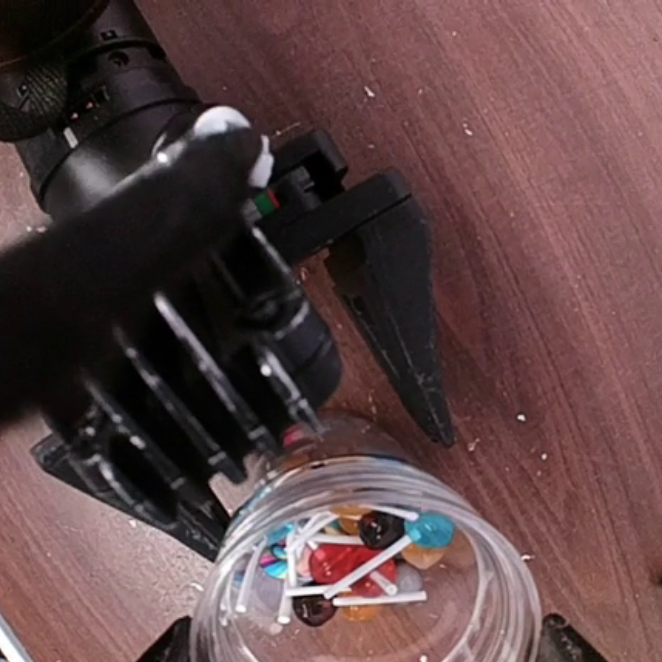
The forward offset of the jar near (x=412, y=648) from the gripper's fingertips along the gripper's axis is 81 millimetres.
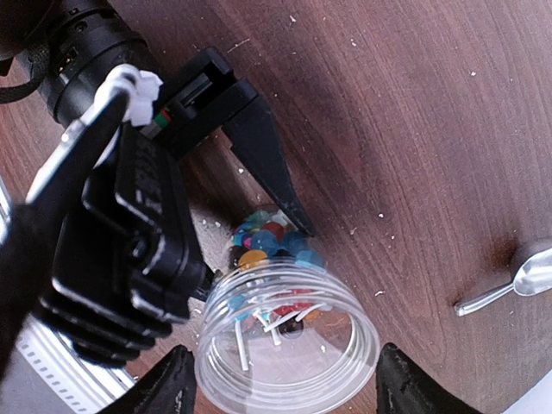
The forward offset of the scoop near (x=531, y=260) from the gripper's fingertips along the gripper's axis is 114 millimetres.
